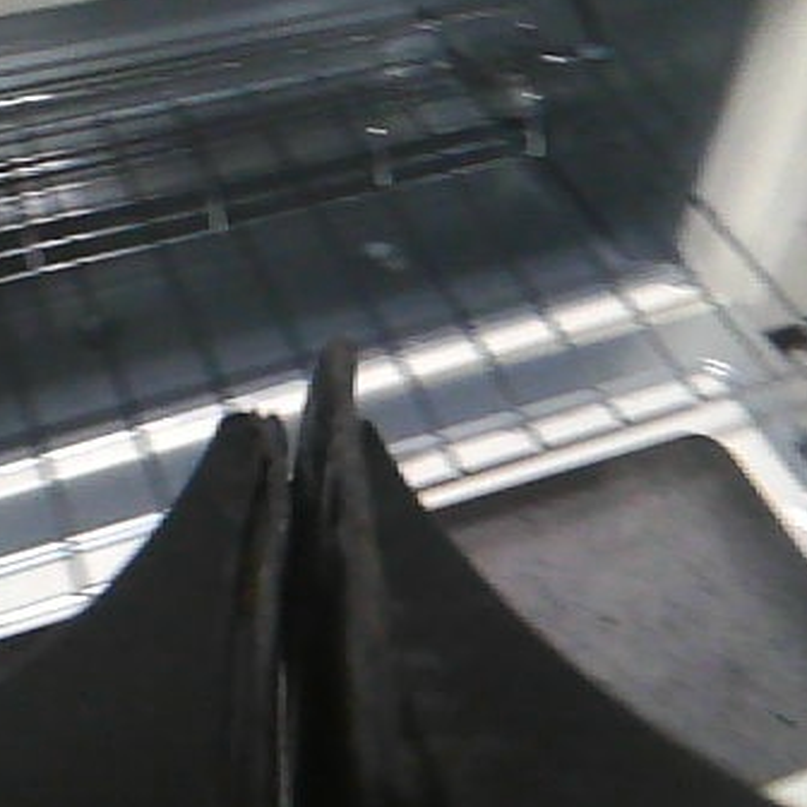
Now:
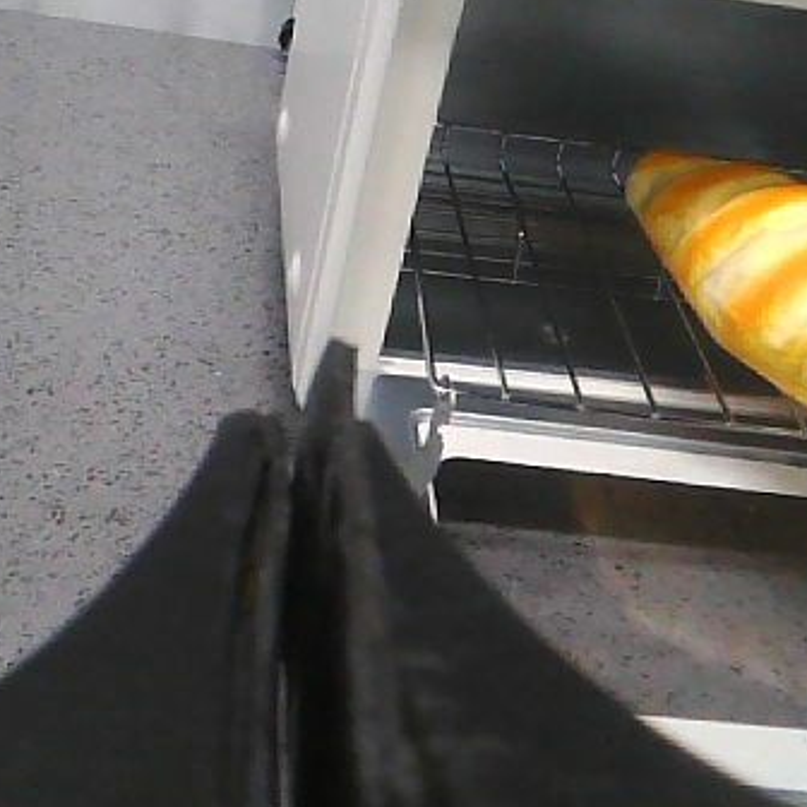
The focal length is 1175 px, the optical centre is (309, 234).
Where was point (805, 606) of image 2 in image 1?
hidden
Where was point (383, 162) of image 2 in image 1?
out of view
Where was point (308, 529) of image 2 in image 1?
on the gripper
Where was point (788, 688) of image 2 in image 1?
hidden
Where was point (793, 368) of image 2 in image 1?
hidden
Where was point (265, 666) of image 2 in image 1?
on the gripper
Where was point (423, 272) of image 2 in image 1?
out of view
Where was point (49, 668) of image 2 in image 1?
on the gripper
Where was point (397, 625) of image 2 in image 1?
on the gripper
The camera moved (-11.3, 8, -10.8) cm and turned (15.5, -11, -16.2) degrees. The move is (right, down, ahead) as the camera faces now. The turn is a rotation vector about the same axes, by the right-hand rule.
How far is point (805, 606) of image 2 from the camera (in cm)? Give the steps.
In image 1: hidden, so can't triangulate
Depth by eye: about 39.1 cm
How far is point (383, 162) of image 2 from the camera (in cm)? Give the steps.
In image 1: out of view, so can't triangulate
Depth by eye: about 34.9 cm
